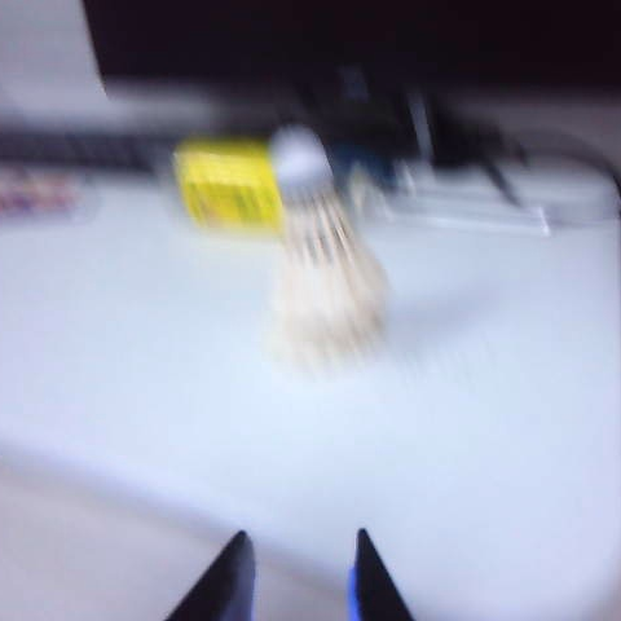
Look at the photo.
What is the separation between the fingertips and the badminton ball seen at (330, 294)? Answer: 0.187 meters
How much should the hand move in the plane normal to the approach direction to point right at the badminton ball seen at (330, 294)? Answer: 0.010 meters to the left, 0.058 meters down
